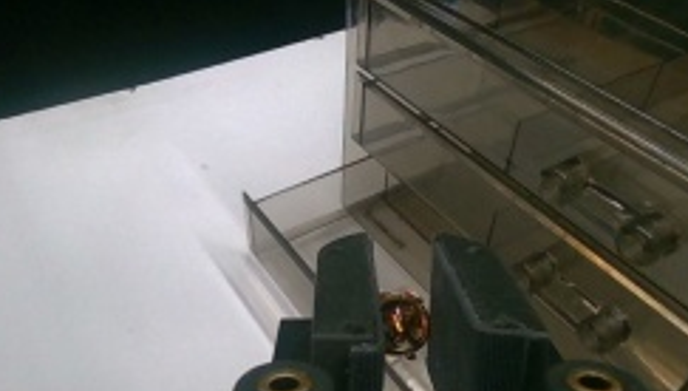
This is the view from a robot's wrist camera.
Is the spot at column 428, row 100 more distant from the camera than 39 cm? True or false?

false

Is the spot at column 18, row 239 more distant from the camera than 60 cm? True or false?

false

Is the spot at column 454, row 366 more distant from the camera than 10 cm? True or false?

false

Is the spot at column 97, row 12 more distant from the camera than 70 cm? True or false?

false

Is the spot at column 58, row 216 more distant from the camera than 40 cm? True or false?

false

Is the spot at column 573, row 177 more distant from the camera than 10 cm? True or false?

true

